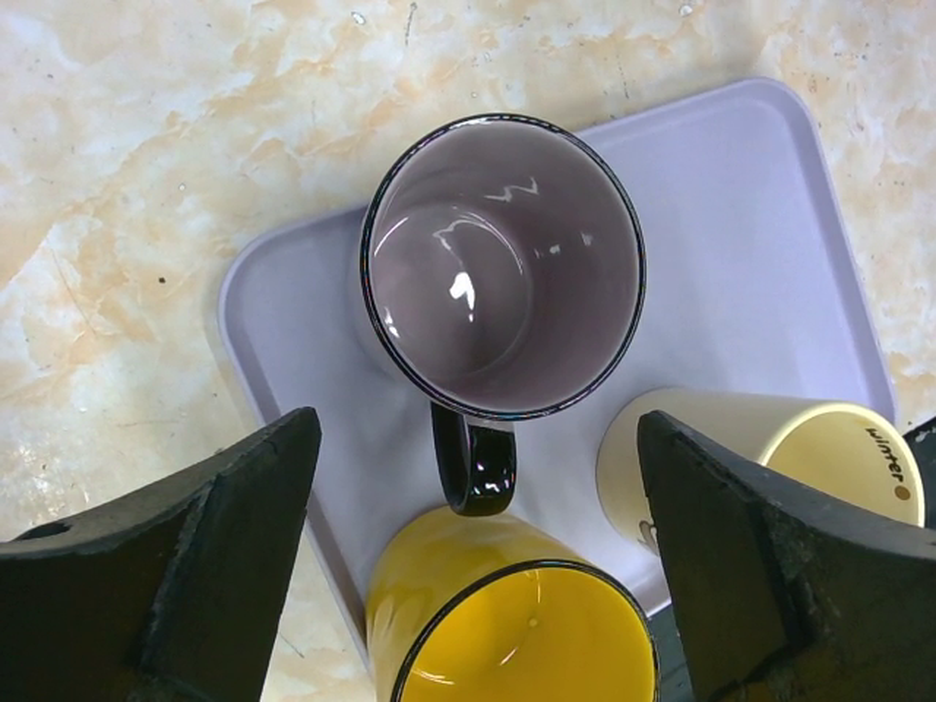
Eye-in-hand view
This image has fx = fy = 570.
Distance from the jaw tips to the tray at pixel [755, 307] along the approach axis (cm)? 12.9 centimetres
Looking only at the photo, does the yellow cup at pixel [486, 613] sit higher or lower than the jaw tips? lower
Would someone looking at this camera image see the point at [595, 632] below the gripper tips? yes
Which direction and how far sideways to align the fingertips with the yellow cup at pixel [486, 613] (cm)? right: 0.4 centimetres
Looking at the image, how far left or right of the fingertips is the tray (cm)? right: 14.4 centimetres
